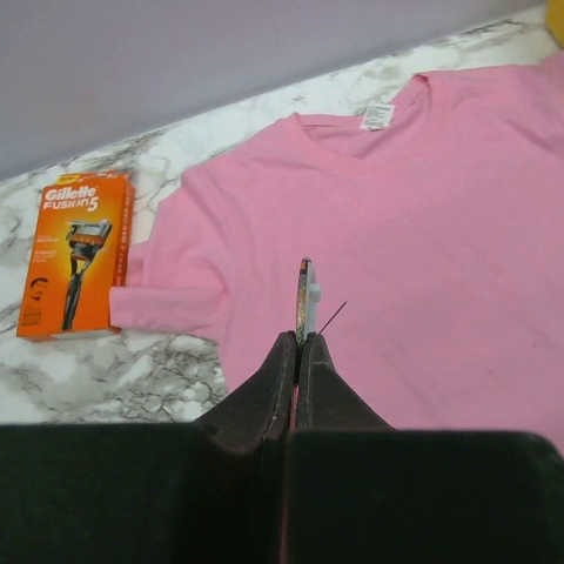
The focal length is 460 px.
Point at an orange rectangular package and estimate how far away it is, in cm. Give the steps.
Pixel: (80, 246)
Edge pixels: (32, 249), (126, 264)
Size in the image = √((126 − 32)² + (264 − 249)²) = 95 px
Real size ≈ 10.7 cm
Depth = focal length × real size / size in the image = 460 × 10.7 / 95 = 51.8 cm
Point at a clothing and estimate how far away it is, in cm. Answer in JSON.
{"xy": [501, 237], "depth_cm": 44.9}
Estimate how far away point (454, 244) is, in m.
0.453
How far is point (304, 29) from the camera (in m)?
0.505
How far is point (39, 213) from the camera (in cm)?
50.7
